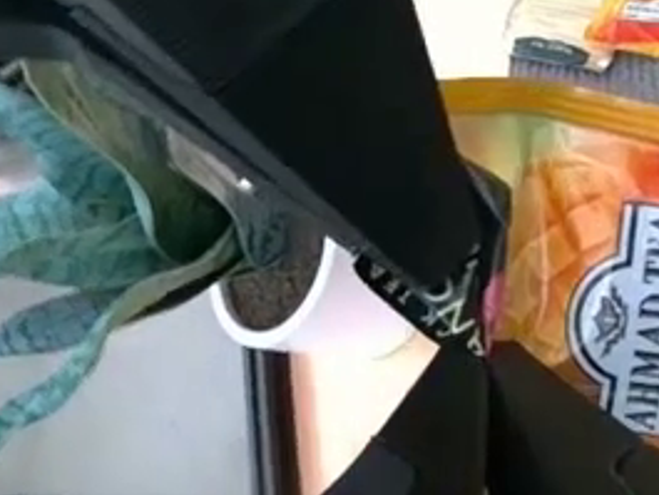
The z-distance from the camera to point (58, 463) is 2479 mm.
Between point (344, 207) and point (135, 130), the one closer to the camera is point (344, 207).
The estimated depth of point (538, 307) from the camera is 107 mm.
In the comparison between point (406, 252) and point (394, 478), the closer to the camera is point (394, 478).
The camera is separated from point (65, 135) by 324 mm.
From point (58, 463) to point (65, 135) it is 2365 mm.
